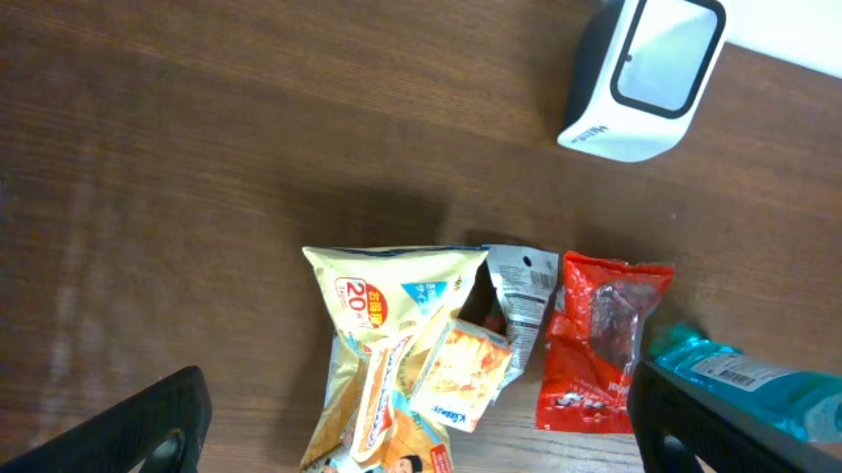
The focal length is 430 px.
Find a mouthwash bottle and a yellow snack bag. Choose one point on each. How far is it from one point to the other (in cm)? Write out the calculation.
Mouthwash bottle: at (793, 398), depth ≈ 28.7 cm
Yellow snack bag: at (469, 359), depth ≈ 30.6 cm
Gap in the image plane ≈ 22.0 cm
Depth gap = 30.6 - 28.7 = 1.9 cm
Total distance = sqrt(gap in the image plane^2 + depth gap^2) = sqrt(22.0^2 + 1.9^2) = 22.1 cm
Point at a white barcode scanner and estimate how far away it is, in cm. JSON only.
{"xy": [650, 45], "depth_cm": 31.5}
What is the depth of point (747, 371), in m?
0.330
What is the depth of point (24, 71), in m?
0.300
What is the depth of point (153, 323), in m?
0.317
